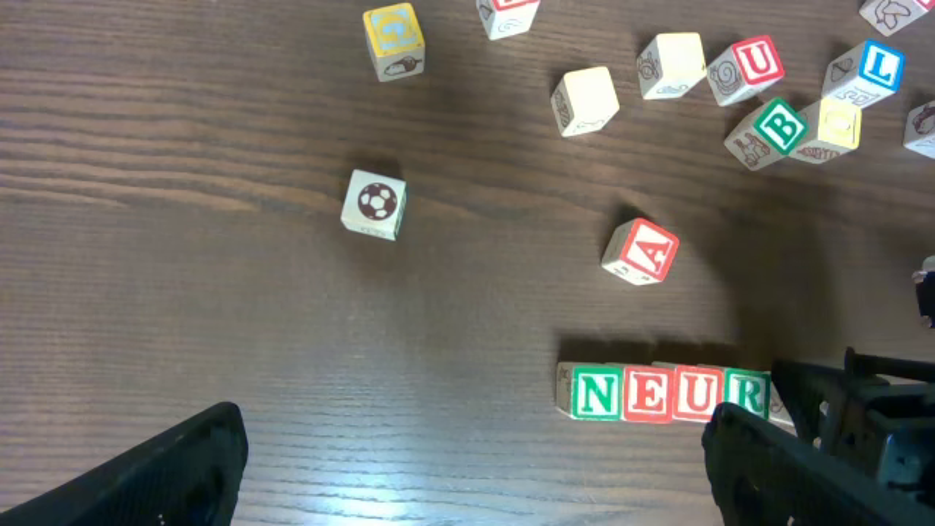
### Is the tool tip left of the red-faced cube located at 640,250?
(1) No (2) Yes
2

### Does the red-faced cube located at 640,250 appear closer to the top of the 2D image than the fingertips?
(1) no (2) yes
2

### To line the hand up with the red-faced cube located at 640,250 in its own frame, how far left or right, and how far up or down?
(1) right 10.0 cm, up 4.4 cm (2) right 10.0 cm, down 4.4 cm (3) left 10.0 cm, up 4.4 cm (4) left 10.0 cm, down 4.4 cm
2

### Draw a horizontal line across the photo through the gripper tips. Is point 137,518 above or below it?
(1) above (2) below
2

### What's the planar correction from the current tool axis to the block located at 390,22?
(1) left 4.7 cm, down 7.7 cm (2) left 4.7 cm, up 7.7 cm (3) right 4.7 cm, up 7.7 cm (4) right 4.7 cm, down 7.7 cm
2

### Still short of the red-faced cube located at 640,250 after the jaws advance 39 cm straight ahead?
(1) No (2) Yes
1

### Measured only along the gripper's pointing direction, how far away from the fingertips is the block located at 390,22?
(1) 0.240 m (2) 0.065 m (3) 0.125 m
1

